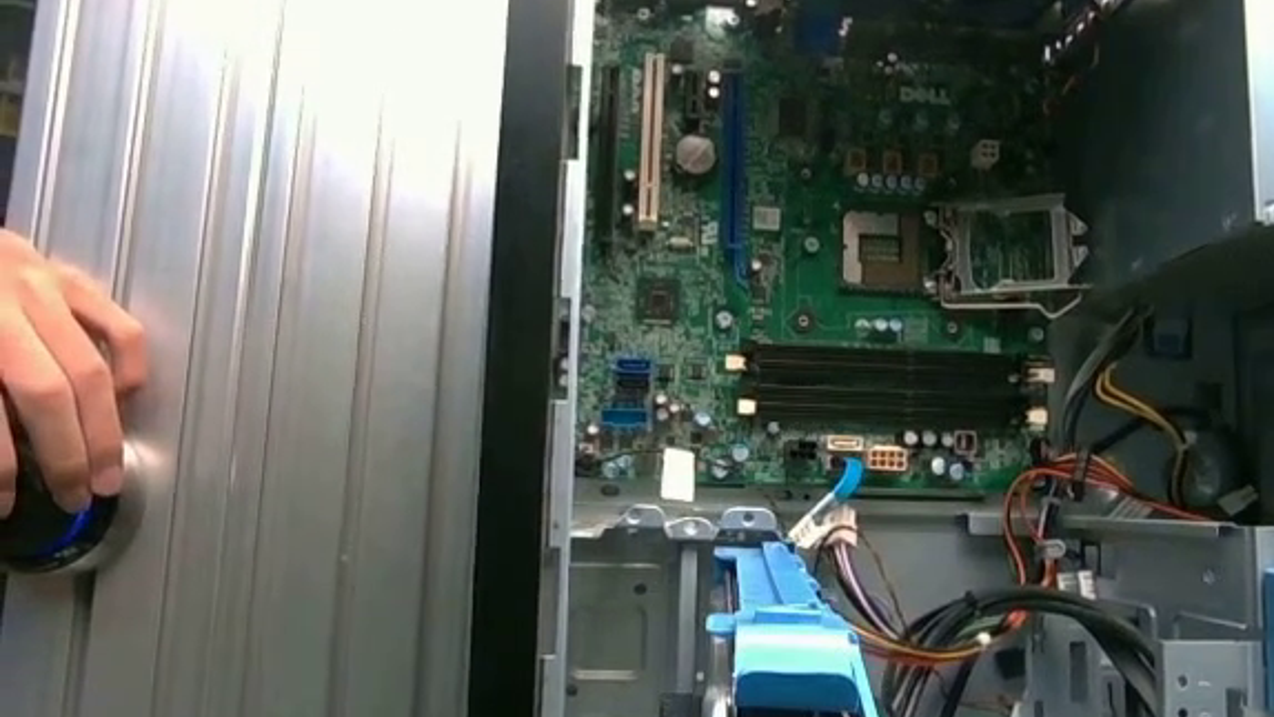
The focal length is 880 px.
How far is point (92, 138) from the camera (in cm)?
43.2
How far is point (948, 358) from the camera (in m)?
0.43
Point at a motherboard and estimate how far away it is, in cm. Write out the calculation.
Location: (835, 251)
Opposite edges: (821, 483), (843, 49)
Apparent size = √((843 - 821)² + (483 - 49)²) = 435 px
True size ≈ 22.1 cm
Depth = focal length × true size / apparent size = 880 × 22.1 / 435 = 44.7 cm
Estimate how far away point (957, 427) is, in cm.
42.8
